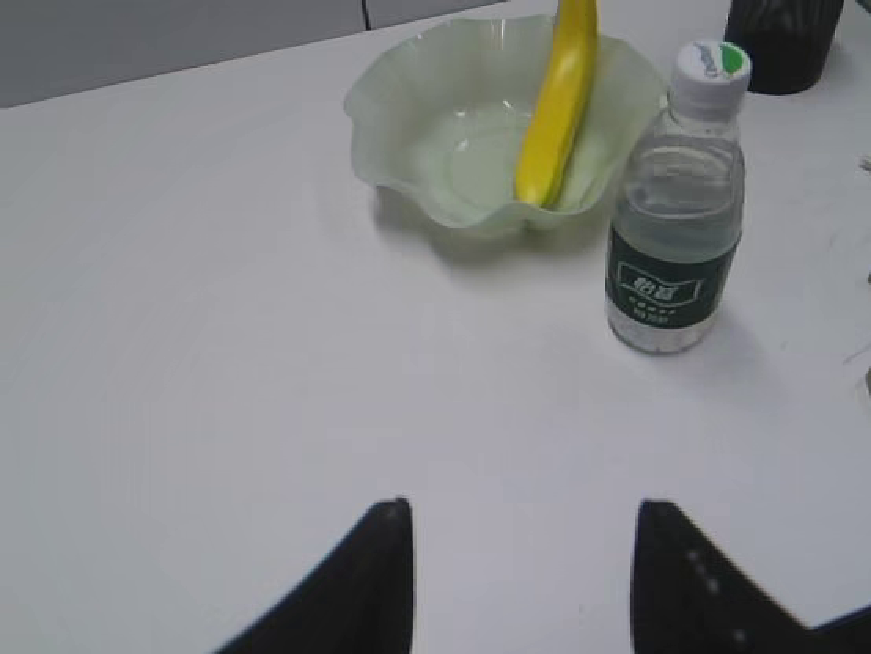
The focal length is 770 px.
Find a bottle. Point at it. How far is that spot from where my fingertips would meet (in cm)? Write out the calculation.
Where the fingertips would meet: pixel (520, 577), depth ≈ 12.0 cm
Bottle: pixel (676, 235), depth ≈ 36.6 cm
Ahead = object depth − fingertip depth = 36.6 − 12.0 = 24.6 cm
Right of the fingertips ≈ 7.9 cm
Down from the fingertips ≈ -8.9 cm
Total distance = √(ahead² + right² + down²) = √(24.6² + 7.9² + (-8.9)²) = 27.3 cm
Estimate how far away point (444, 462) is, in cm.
39.9
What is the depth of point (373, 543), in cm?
10.0
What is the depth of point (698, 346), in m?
0.440
